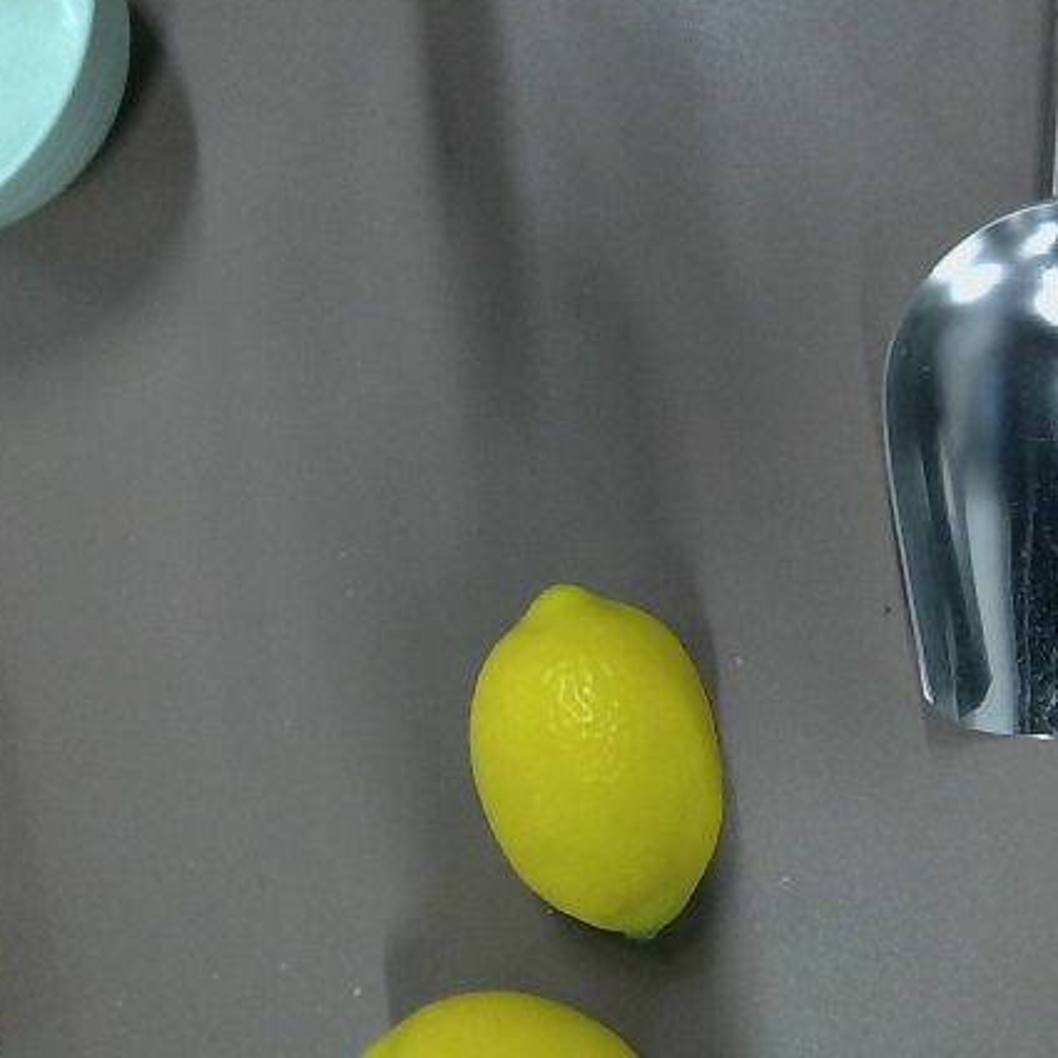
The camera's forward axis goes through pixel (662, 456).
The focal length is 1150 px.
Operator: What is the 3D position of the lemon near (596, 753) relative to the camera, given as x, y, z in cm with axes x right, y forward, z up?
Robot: (-1.6, 28.3, -7.3)
